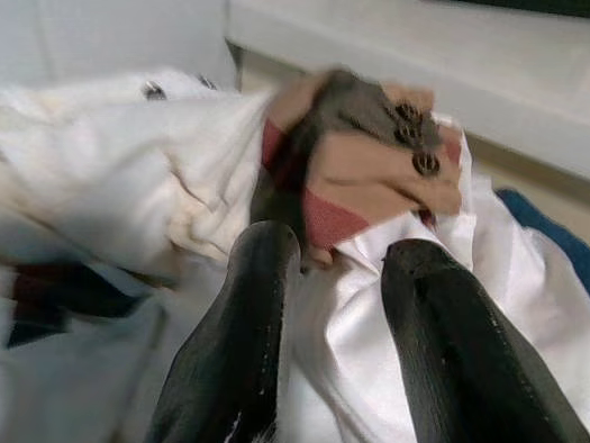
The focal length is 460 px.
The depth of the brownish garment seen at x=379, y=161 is 158 mm.
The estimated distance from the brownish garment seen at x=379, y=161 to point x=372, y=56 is 221 mm.
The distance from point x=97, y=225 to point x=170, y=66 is 189 mm.
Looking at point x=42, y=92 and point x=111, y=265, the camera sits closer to point x=111, y=265.
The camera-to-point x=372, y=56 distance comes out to 349 mm.
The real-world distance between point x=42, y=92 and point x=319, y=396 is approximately 196 mm.
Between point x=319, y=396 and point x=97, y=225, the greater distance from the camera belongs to point x=97, y=225.
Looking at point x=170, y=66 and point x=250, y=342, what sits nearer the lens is point x=250, y=342.
